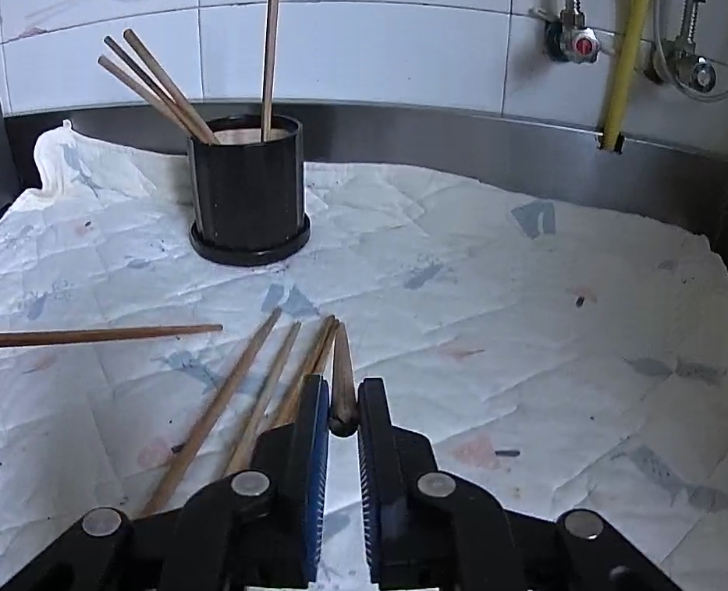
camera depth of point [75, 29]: 44 cm
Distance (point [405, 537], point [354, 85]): 47 cm
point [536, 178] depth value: 46 cm
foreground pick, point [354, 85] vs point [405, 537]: point [405, 537]
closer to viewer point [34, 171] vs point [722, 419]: point [722, 419]
